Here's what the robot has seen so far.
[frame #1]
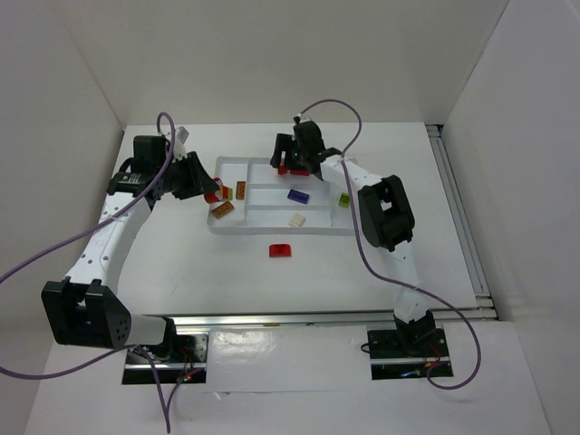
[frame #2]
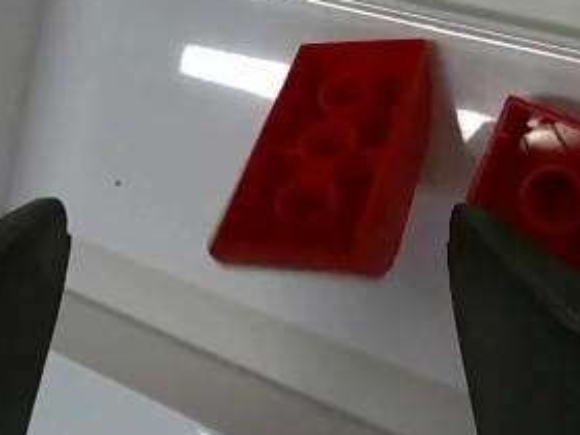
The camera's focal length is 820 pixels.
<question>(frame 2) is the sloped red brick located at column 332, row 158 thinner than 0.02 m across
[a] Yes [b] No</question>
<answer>b</answer>
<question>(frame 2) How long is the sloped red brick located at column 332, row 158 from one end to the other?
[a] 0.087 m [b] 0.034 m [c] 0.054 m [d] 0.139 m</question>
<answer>c</answer>
